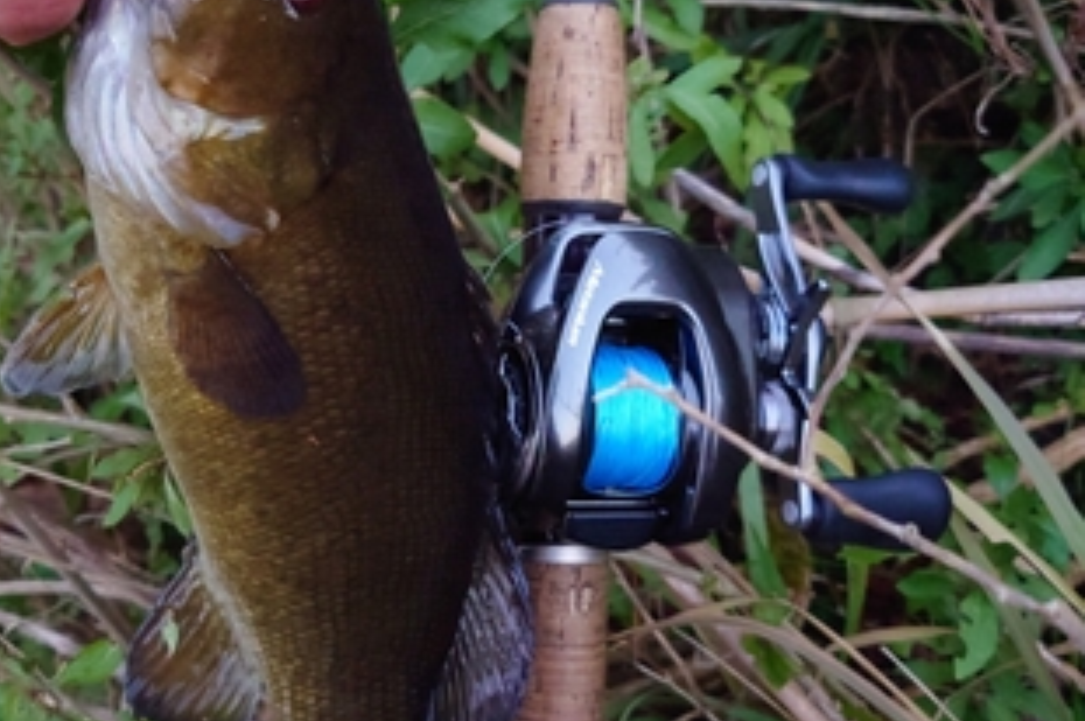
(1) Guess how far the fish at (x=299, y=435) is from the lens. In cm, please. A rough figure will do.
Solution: Roughly 42 centimetres
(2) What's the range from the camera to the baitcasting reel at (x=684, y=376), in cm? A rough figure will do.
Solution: Roughly 43 centimetres
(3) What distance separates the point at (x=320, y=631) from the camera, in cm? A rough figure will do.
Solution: Roughly 44 centimetres
